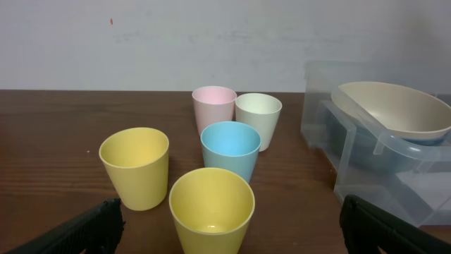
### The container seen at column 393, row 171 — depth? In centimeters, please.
24.1 centimeters from the camera.

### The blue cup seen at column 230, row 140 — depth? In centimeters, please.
32.2 centimeters from the camera.

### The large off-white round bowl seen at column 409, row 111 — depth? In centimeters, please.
40.4 centimeters from the camera.

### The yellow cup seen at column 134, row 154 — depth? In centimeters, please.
29.4 centimeters from the camera.

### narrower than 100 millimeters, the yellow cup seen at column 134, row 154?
yep

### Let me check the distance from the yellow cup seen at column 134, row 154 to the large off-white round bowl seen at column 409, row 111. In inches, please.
I get 18.2 inches.

